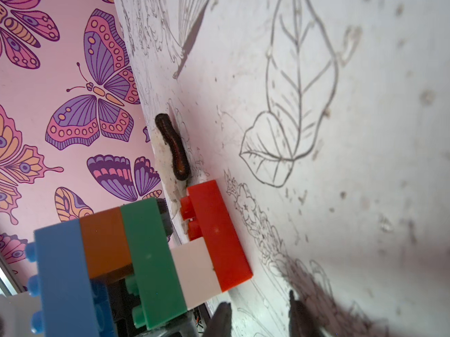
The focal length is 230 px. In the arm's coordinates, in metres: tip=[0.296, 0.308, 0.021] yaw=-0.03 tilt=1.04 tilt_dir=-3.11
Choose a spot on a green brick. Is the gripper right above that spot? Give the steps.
Green brick: at (159, 286)
Where the gripper would land: (288, 298)
Gap right in the picture ≈ -0.045 m
Gap up in the picture ≈ -0.011 m (as if seen from straight overhead; perspective puts the point's pixel above the landing spot)
Picture right, in the arm's axes = (cos(yaw), sin(yaw)) = (cos(-0.03), sin(-0.03)) = (1.000, -0.030)
Picture up, in the arm's axes = (-sin(yaw), cos(yaw)) = (0.030, 1.000)
Move = gap right * picture right + gap up * picture up = -0.045 * (1.000, -0.030) + (-0.011) * (0.030, 1.000) = (-0.045, -0.010) m
Goal = tip + move = (0.296, 0.308) + (-0.045, -0.010) = (0.251, 0.298) m
Length of the move = sqrt((-0.045)^2 + (-0.010)^2) = 0.046 m
Lined up (within 0.02 m)? 0.046 >= 0.02, so no
